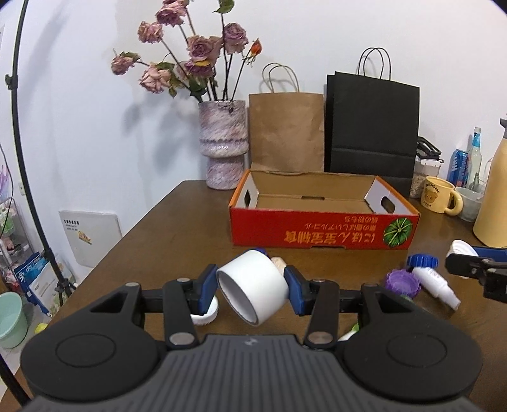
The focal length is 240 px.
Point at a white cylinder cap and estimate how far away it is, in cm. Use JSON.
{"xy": [253, 287], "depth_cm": 12.1}
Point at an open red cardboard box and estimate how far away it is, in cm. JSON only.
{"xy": [320, 234], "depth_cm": 36.7}
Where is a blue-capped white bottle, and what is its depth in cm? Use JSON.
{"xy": [434, 280], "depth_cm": 24.9}
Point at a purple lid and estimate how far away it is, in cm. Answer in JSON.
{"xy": [402, 282], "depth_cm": 26.3}
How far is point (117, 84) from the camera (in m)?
0.641
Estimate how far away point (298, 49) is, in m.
0.552
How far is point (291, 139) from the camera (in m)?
0.605
